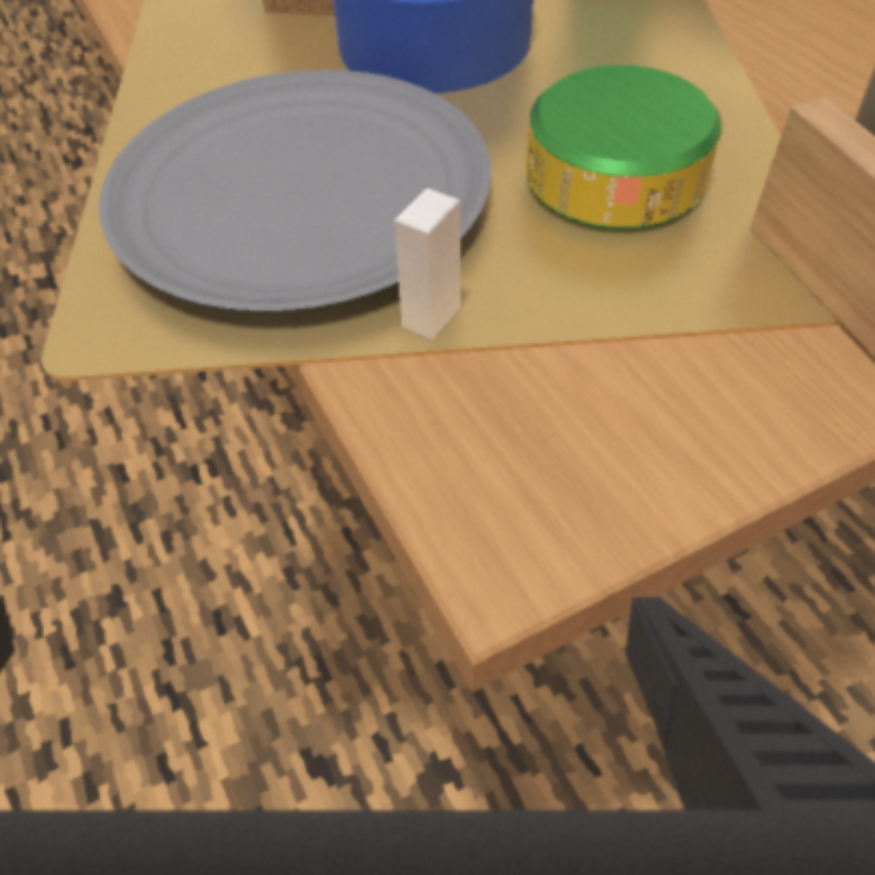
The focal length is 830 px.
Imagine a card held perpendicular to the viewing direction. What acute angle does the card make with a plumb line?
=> roughly 52 degrees
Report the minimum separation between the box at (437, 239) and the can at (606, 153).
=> roughly 3 inches
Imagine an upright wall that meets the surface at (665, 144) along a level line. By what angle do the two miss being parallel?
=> roughly 90 degrees
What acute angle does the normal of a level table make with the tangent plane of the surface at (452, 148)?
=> roughly 68 degrees
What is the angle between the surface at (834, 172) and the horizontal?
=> roughly 90 degrees
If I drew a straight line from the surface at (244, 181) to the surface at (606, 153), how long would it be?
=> roughly 7 inches
